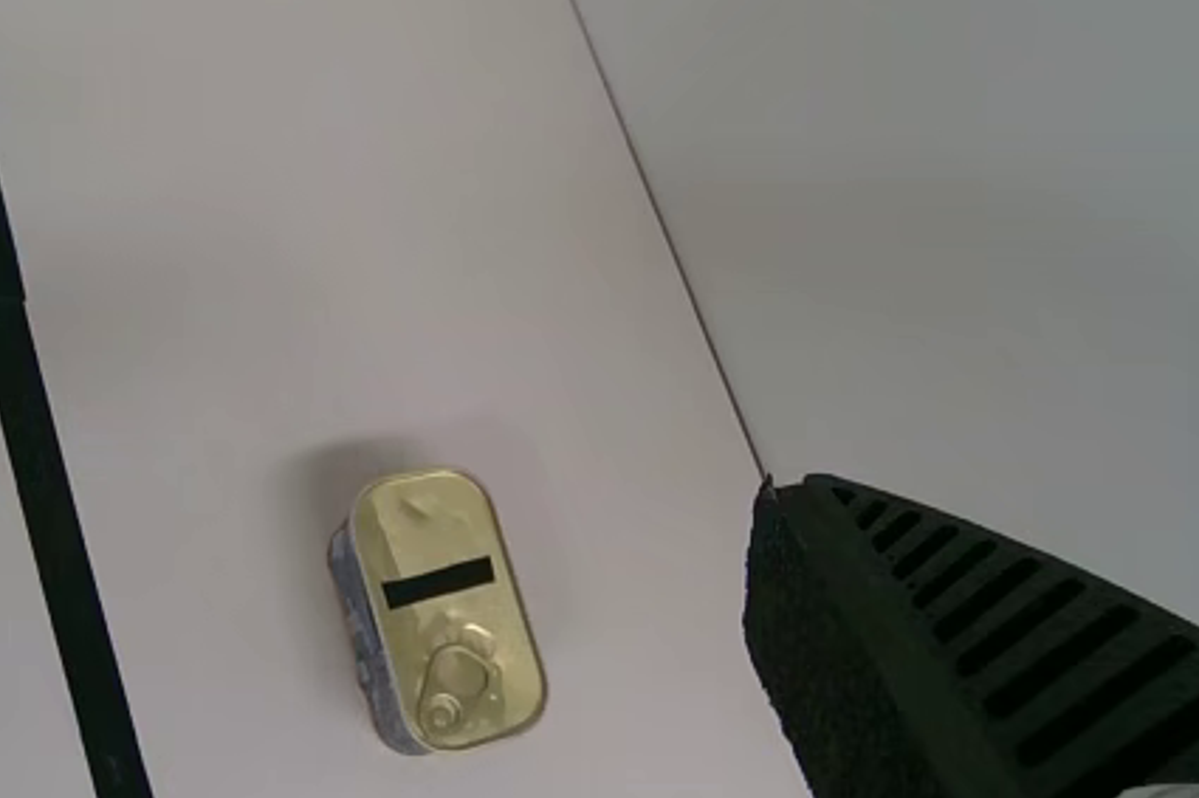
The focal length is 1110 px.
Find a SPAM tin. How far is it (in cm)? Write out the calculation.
Location: (441, 610)
Opposite edges: (389, 475), (475, 747)
Span in the image = √((475 - 389)² + (747 - 475)²) = 285 px
Actual span ≈ 10.0 cm
Depth = focal length · actual span / span in the image = 1110 · 10.0 / 285 = 38.9 cm
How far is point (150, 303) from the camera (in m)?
0.448
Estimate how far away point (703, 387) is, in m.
0.529
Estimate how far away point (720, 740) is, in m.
0.470
